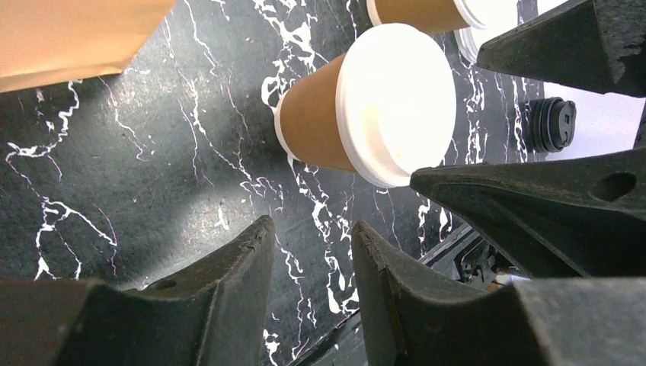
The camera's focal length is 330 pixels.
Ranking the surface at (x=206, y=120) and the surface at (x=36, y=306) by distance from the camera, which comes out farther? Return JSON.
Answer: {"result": "surface at (x=206, y=120)"}
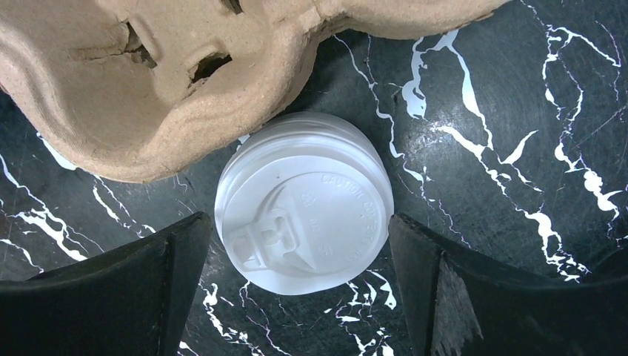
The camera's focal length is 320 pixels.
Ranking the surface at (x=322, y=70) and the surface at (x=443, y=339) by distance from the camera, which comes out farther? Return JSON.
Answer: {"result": "surface at (x=322, y=70)"}
